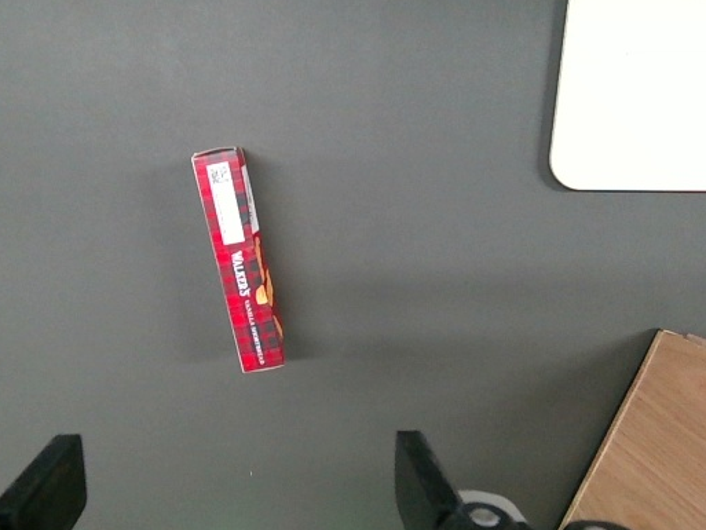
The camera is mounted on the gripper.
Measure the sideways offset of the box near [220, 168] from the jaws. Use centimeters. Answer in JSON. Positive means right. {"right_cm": -3.4}
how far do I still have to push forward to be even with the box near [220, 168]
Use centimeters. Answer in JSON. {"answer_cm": 33.2}
